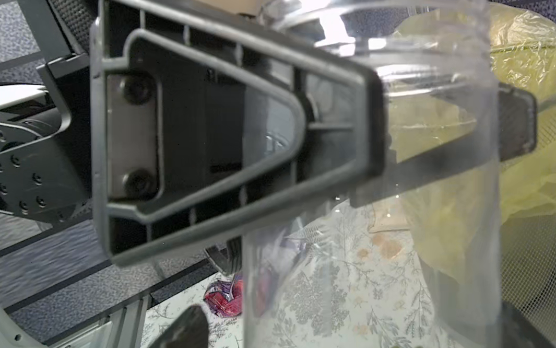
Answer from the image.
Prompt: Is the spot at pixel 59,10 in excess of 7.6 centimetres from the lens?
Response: Yes.

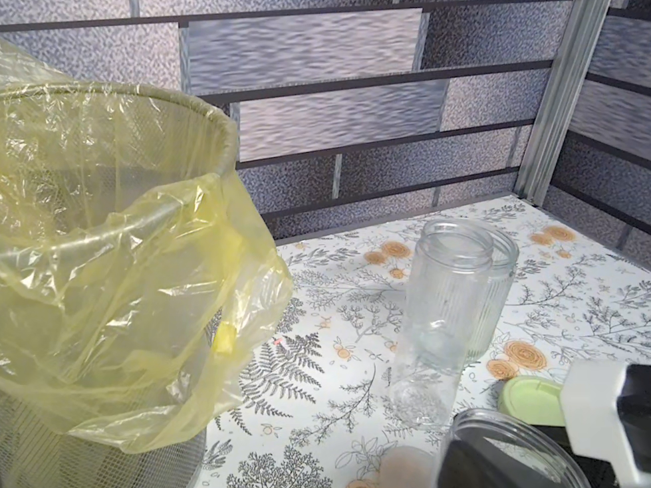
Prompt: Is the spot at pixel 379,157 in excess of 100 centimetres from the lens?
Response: No.

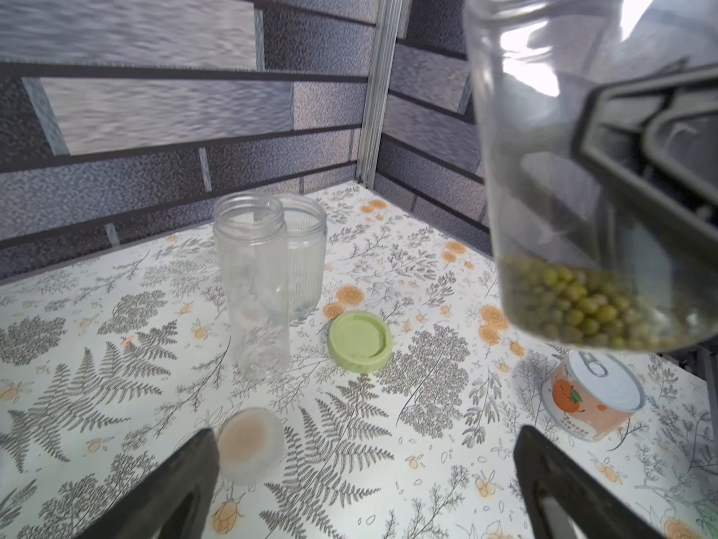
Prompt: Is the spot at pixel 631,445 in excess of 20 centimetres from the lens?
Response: Yes.

